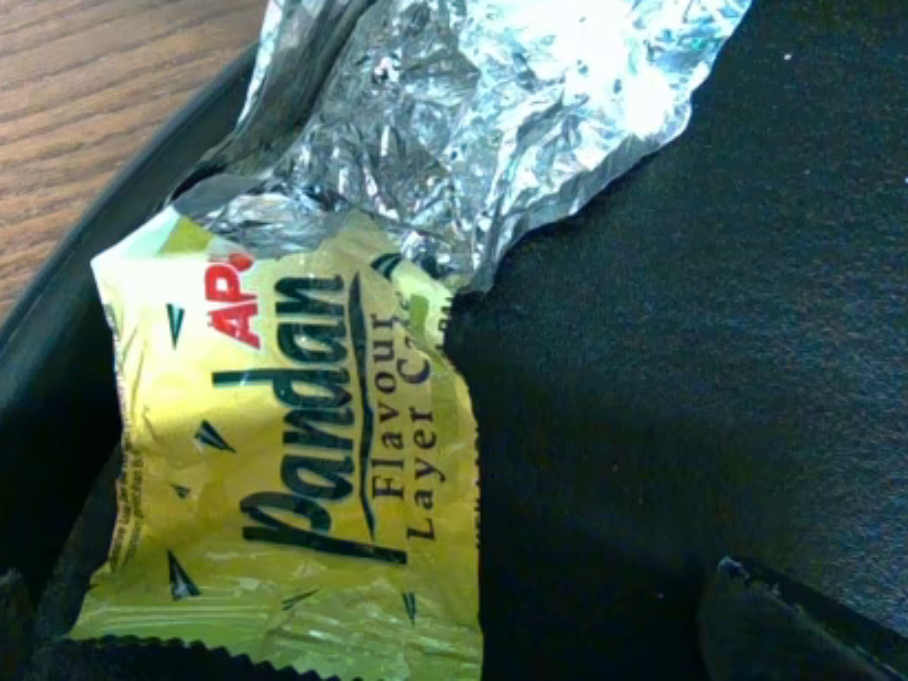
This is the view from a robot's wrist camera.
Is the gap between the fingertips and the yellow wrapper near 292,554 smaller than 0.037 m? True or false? True
